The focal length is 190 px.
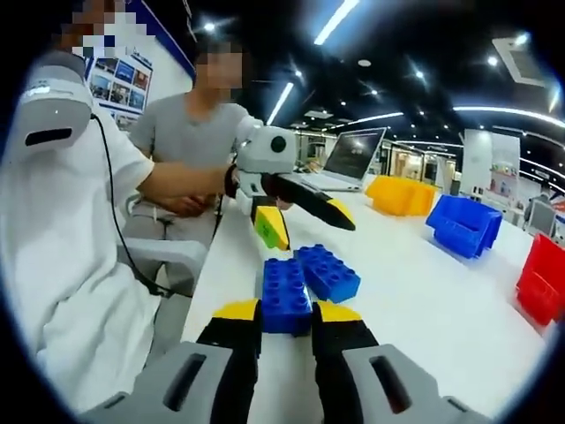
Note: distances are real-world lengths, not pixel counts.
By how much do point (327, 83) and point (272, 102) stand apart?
2.016 metres

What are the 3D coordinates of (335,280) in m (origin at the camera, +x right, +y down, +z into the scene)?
(0.038, 0.050, 0.132)

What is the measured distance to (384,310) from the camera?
0.123 metres

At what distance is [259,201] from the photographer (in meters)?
0.189

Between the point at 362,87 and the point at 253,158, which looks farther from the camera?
the point at 362,87

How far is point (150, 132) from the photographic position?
1.490ft

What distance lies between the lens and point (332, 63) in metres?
2.490

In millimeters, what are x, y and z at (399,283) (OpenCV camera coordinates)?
(115, 70, 155)

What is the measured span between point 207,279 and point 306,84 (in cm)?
460.1

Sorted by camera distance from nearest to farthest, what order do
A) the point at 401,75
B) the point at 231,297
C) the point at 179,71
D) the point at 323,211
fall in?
the point at 231,297 < the point at 323,211 < the point at 179,71 < the point at 401,75

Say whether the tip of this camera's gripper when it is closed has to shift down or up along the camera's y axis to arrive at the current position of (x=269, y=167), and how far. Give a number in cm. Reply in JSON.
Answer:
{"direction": "up", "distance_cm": 11.8}

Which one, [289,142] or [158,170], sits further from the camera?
[158,170]

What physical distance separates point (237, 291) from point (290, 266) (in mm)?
51

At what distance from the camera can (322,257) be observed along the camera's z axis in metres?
0.165

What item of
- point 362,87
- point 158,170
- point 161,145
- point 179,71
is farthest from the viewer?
point 362,87

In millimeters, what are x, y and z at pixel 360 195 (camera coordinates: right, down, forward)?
(233, -58, 551)

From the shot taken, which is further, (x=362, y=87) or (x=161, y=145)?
(x=362, y=87)

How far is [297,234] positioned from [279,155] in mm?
114

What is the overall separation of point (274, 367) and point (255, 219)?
0.136 m

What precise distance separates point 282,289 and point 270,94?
5.297 metres

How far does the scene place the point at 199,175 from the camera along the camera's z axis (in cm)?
32.4

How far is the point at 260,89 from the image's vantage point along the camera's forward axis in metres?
4.024

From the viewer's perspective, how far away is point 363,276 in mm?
169

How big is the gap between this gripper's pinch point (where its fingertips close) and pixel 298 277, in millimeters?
10

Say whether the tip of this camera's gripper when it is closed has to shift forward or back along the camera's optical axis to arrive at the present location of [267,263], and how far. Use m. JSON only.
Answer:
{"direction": "forward", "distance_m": 0.021}

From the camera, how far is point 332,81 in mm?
3208

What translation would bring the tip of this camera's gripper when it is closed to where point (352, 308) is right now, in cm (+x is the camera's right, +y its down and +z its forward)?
(4.2, 2.1, 0.1)
